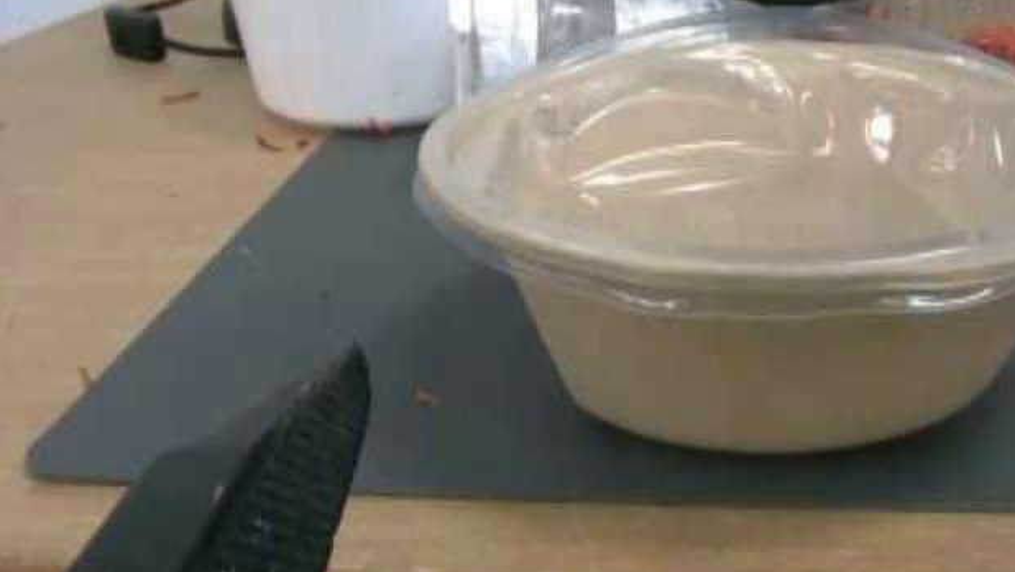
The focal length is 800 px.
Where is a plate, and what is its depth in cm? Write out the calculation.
Pixel: (794, 214)
Edges: (790, 18), (790, 452)
Span in pixels = 452 - 18 = 434 px
True span ~ 13.5 cm
Depth = focal length * true span / span in pixels = 800 * 13.5 / 434 = 24.9 cm
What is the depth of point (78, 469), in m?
0.237
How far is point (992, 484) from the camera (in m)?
0.223
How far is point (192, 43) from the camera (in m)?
0.613
